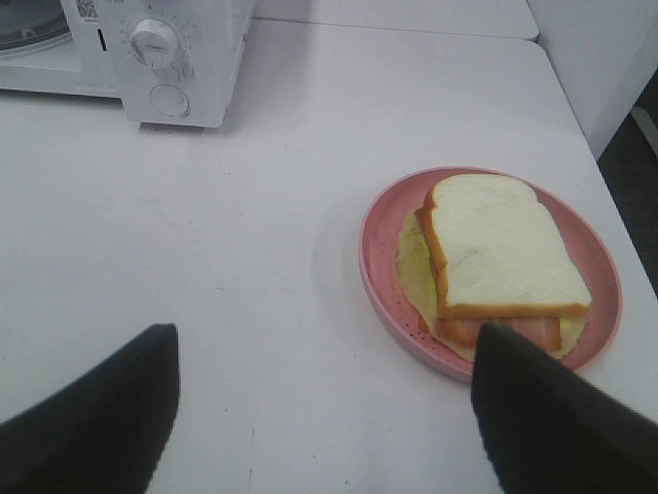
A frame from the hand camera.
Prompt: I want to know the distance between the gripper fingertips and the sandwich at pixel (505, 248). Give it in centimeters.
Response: 30.7

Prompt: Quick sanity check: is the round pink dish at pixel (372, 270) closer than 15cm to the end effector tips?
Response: No.

